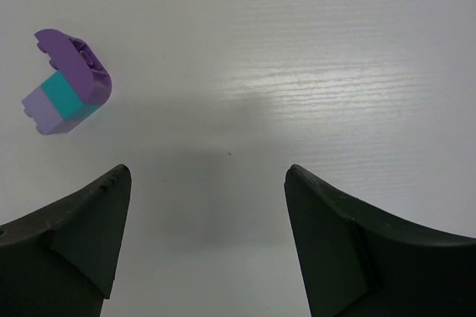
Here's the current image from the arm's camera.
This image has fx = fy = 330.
1. Say right or left: which way should the teal brick at (57,89) move to be centred horizontally in this photo?
Right
2. Suppose the gripper extends 5.6 centimeters forward. Do the fingertips end up short of the point level with the teal brick at (57,89)? Yes or no?
Yes
